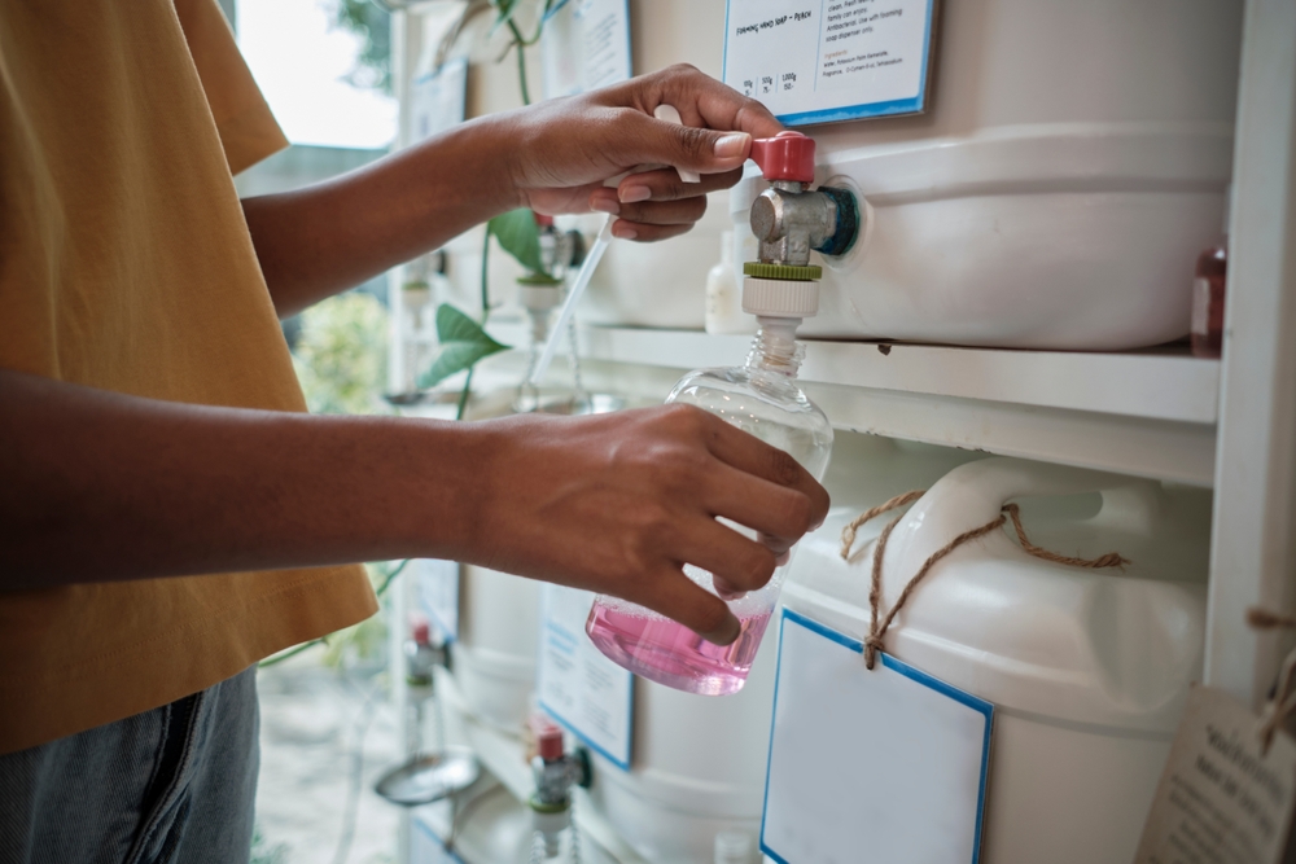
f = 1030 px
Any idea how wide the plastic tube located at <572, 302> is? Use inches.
A grasp on the plastic tube located at <572, 302> requires a jaw opening of about 0.2 inches.
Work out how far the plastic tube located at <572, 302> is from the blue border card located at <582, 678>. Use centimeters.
A straight line from the plastic tube located at <572, 302> to the blue border card located at <582, 678> would be 24.4 centimeters long.
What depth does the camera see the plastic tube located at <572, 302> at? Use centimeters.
From the lens, the plastic tube located at <572, 302> is about 59.0 centimeters away.
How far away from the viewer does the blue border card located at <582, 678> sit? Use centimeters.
The range from the camera to the blue border card located at <582, 678> is 66.4 centimeters.
